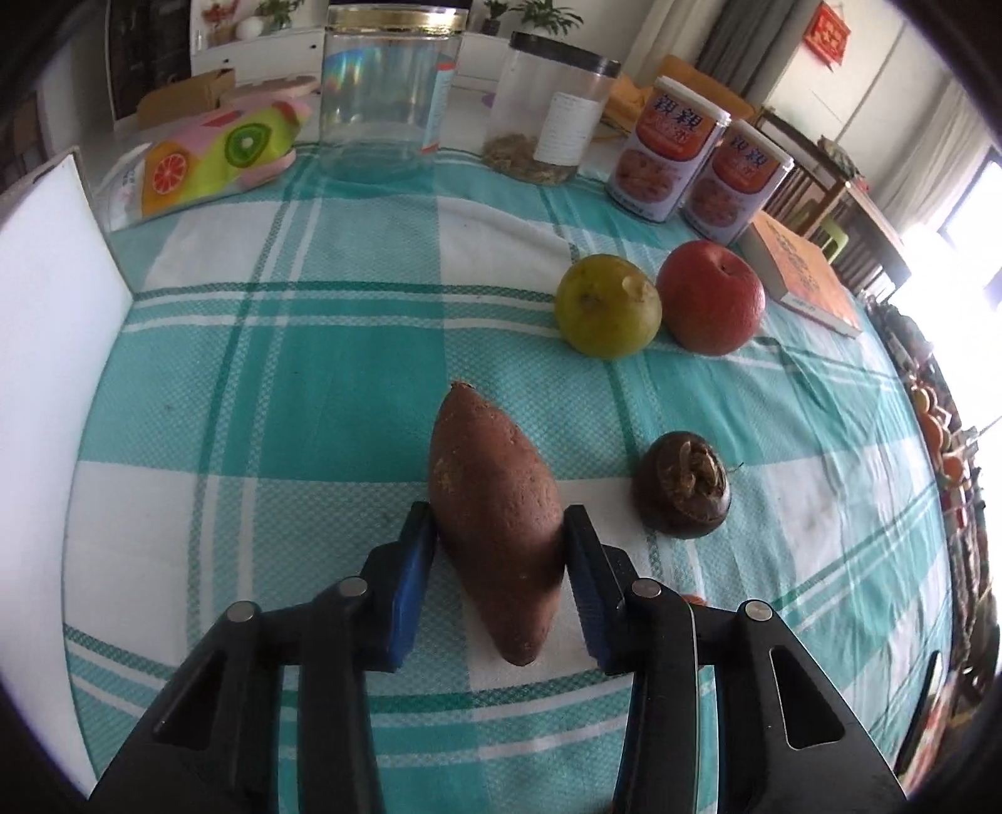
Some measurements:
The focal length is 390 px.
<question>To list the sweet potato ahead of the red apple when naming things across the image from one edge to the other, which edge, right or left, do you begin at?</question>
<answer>Left</answer>
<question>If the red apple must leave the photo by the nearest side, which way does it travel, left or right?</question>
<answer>Right</answer>
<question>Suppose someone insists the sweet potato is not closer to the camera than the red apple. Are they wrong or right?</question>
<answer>Wrong</answer>
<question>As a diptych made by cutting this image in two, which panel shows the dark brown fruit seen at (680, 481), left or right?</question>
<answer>Right</answer>
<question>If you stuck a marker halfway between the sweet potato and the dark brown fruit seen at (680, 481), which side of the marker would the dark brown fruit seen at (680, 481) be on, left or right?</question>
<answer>Right</answer>
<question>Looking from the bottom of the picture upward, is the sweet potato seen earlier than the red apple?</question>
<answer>Yes</answer>
